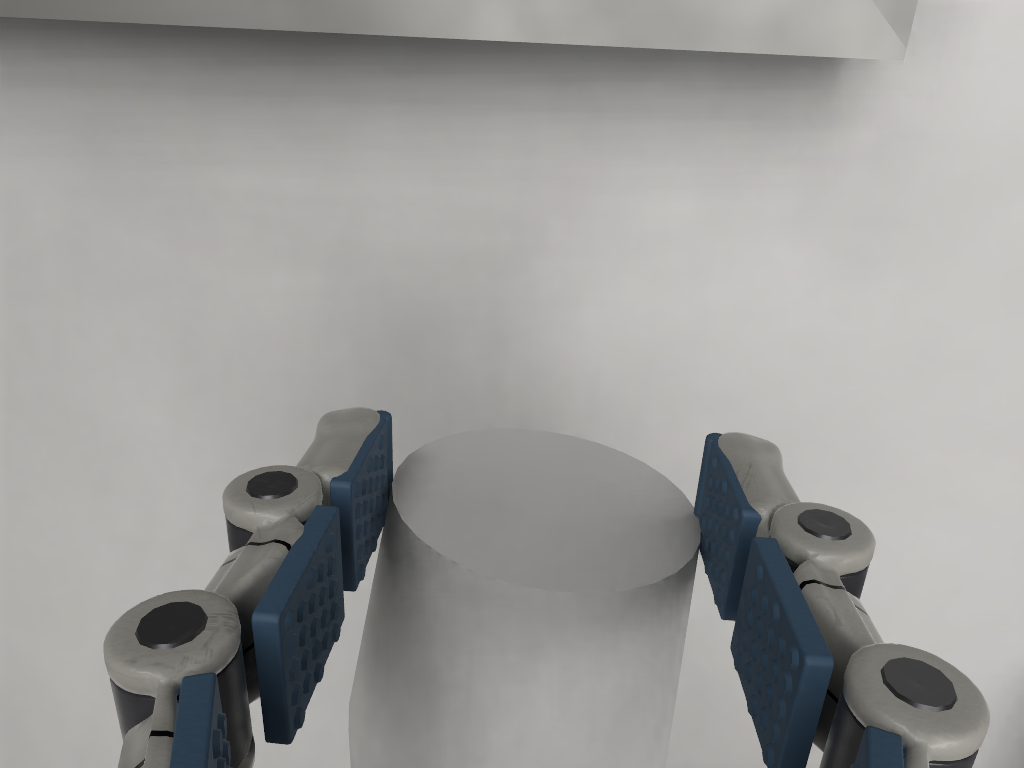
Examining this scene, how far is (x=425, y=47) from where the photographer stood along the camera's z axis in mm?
228

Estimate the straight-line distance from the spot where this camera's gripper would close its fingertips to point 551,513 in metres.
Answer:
0.007

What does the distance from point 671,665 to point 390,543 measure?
0.057 metres

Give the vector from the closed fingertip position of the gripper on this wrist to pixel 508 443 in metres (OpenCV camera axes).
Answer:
(-0.006, -0.010, 0.032)

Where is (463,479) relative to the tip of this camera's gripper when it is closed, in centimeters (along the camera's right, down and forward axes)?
(-1.5, -0.5, 1.4)

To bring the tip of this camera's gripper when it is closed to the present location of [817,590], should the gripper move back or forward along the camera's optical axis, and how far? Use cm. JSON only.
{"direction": "back", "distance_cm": 3.4}

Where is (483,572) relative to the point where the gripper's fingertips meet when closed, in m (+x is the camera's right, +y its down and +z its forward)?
(-0.010, 0.007, -0.013)

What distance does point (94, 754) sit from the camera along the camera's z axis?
0.354 meters

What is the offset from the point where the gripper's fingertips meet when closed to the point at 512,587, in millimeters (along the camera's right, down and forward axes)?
(-5, 9, -15)

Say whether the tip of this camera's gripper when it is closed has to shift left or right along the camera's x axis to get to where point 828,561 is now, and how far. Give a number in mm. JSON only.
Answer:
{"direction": "right", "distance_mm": 40}

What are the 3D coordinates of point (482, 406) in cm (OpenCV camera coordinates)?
(-1.1, 0.8, 27.5)

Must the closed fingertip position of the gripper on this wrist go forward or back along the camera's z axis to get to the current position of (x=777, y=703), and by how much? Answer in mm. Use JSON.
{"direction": "back", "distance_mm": 39}

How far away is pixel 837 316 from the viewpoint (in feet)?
0.846

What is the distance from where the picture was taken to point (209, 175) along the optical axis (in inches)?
9.64

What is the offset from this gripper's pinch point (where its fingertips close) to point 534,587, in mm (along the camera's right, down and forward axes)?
(-2, 9, -15)

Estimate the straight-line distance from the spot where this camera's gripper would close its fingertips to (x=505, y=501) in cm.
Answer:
1.1

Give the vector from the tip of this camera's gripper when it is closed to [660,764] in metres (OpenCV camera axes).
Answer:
(0.024, 0.052, 0.014)

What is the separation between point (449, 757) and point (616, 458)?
6.9cm

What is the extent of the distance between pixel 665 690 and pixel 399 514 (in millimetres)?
59

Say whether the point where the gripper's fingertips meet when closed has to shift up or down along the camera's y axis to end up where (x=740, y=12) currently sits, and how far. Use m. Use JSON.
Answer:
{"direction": "up", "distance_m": 0.113}
